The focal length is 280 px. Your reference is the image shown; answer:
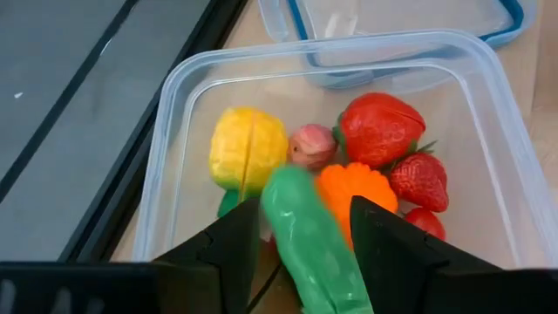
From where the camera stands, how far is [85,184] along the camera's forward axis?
1.012 meters

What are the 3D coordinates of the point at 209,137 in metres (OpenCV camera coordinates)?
(-0.055, -0.017, 0.216)

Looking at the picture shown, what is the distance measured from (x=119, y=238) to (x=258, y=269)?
0.400 ft

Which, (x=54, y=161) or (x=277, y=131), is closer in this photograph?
(x=277, y=131)

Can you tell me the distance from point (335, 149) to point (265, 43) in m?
0.125

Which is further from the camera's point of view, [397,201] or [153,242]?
[397,201]

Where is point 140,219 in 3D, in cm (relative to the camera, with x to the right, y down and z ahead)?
(-6.4, 2.7, 12.7)

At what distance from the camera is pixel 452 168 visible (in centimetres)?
18.5

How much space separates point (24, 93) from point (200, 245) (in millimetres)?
1645

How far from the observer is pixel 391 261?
7.3 cm

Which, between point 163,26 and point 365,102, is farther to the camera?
point 163,26

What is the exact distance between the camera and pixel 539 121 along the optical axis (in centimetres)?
18.9

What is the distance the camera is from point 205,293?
0.166 ft

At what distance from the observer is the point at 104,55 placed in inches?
48.88

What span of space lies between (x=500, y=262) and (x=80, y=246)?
10.24 inches

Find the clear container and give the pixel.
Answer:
[188,78]

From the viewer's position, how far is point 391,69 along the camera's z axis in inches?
8.49

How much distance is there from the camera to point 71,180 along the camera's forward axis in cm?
103.1
